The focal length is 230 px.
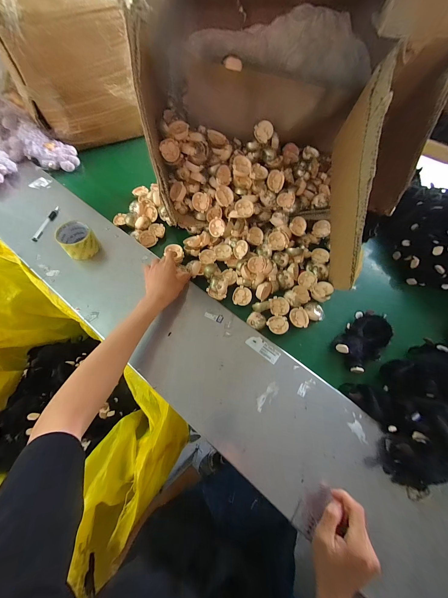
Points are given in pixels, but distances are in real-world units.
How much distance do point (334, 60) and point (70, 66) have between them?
0.750 m

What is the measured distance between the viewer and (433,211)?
62.5 cm

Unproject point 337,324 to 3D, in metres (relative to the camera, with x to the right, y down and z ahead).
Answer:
(0.287, 0.064, 0.570)

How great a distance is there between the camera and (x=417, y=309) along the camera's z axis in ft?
2.018

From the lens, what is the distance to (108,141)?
88.6 centimetres

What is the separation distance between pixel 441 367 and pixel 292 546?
1.527ft

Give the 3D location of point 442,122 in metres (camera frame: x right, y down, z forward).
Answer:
(1.614, -1.307, 1.675)

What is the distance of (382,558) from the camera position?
355 millimetres

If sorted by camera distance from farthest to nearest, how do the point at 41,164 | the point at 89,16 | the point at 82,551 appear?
1. the point at 41,164
2. the point at 89,16
3. the point at 82,551

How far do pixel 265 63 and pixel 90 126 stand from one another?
62.6 centimetres

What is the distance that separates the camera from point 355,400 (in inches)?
18.47

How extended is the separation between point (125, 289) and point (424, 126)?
2.550ft

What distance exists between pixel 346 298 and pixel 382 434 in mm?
307

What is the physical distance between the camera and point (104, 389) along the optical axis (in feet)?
1.225

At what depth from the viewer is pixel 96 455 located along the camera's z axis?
543 millimetres

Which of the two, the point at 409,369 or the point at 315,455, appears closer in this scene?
the point at 315,455

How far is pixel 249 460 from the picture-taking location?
410 millimetres

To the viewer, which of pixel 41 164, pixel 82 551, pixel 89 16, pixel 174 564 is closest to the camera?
pixel 174 564

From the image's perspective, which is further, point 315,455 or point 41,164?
point 41,164

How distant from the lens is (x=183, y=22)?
540 mm

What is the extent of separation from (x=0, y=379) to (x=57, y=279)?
38.7 cm

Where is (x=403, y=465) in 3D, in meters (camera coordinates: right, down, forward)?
(0.314, 0.291, 0.394)
